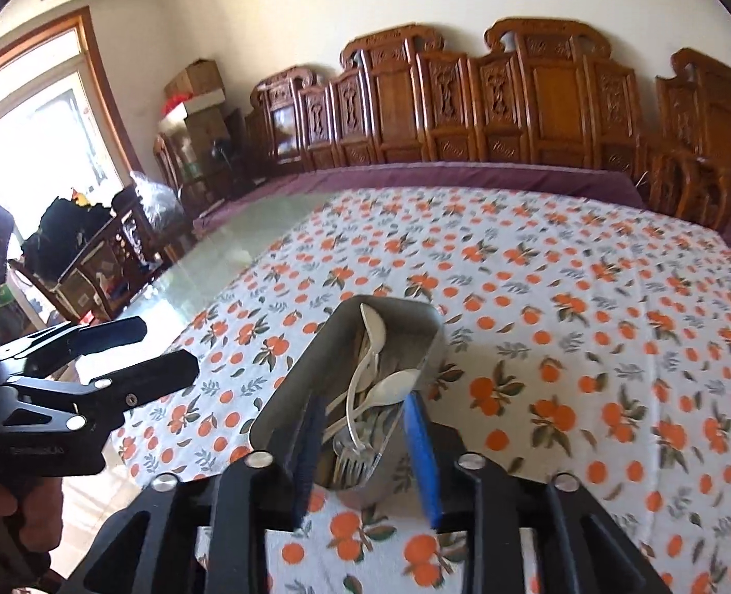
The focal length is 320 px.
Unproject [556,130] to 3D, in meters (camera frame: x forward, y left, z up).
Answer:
(0.954, -0.737, 0.664)

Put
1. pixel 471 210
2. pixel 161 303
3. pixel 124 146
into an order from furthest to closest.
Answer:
pixel 124 146, pixel 161 303, pixel 471 210

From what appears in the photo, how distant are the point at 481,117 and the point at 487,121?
2.7 cm

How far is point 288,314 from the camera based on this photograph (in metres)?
0.470

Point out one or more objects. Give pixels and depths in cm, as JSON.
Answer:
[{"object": "tray", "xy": [284, 387], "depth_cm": 29.2}, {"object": "fork", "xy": [354, 464], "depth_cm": 24.2}]

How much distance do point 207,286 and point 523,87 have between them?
1.296 metres

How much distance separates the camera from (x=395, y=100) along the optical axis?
4.130ft

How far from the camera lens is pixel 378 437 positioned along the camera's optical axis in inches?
10.70

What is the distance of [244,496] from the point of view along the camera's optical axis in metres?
0.061

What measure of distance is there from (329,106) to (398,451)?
1.660 meters

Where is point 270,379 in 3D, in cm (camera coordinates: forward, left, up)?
(37.4, 11.8, -10.0)

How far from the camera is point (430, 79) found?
1129 mm

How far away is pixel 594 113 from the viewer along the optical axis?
2.714ft

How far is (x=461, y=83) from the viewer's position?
107.2 cm

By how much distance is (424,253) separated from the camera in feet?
1.666

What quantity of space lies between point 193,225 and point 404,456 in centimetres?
179.2

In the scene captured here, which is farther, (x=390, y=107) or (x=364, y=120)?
(x=364, y=120)

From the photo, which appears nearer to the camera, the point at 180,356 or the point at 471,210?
the point at 180,356
